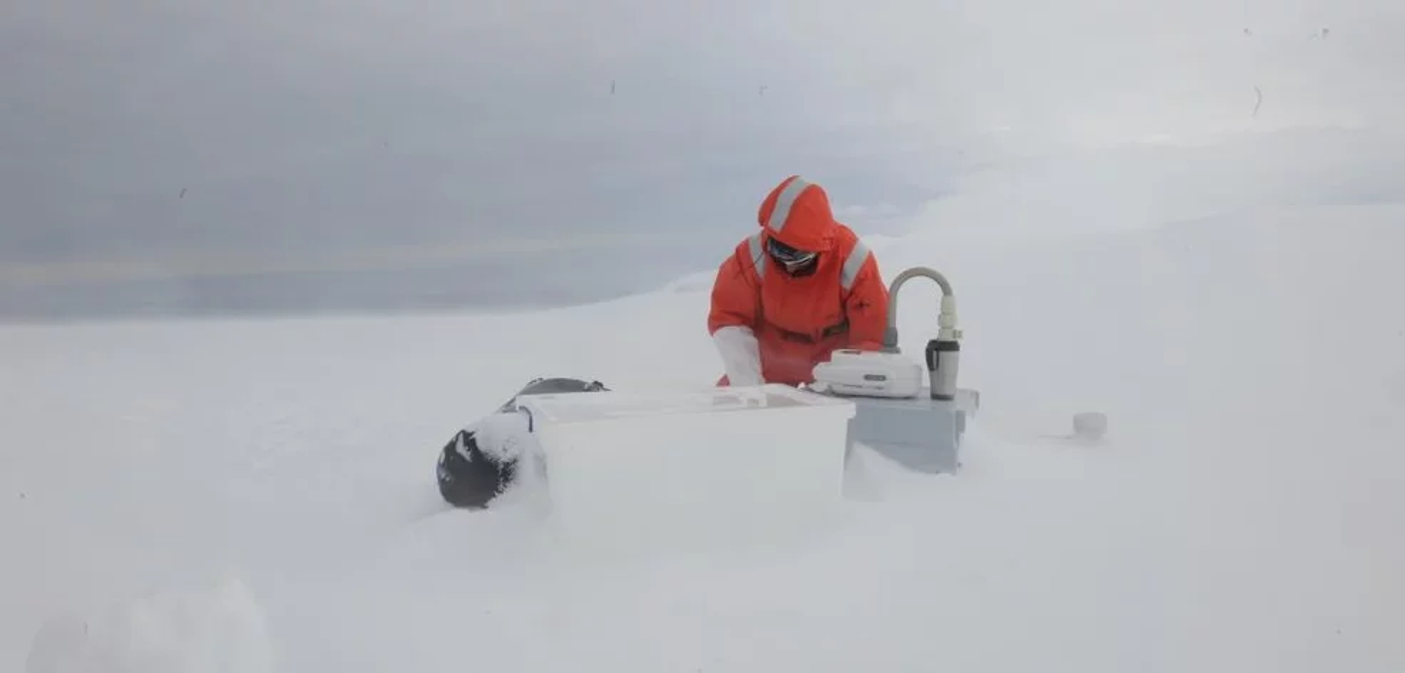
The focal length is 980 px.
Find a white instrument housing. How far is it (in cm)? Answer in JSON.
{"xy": [870, 374], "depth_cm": 271.0}
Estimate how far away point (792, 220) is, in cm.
341.0
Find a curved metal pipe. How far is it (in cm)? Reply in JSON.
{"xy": [944, 304], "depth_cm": 285.2}
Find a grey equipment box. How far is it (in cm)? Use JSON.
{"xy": [915, 429], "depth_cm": 263.9}
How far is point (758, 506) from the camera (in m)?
2.201
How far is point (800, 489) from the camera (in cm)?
224.6
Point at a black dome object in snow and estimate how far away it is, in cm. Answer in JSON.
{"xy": [487, 466], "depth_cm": 245.9}
